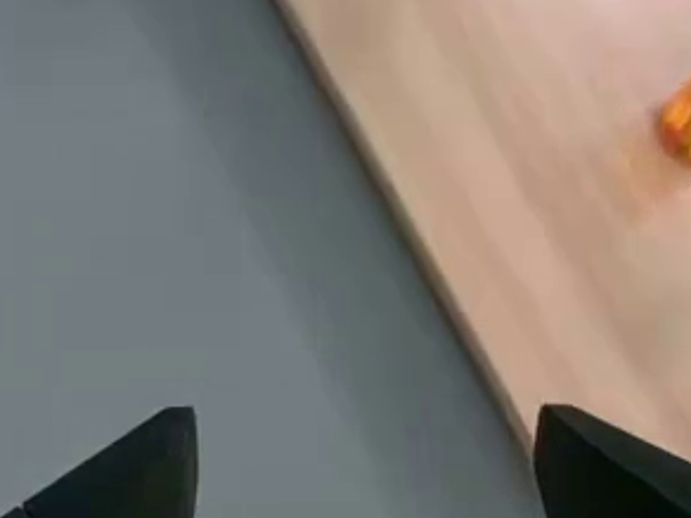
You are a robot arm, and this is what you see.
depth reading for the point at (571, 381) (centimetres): 32.3
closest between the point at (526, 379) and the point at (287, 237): point at (526, 379)
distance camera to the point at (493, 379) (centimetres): 32.2
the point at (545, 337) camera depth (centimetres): 32.7
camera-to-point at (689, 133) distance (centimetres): 35.3
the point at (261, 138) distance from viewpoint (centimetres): 38.4
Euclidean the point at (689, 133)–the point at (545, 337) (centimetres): 11.6
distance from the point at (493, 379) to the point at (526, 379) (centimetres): 1.3
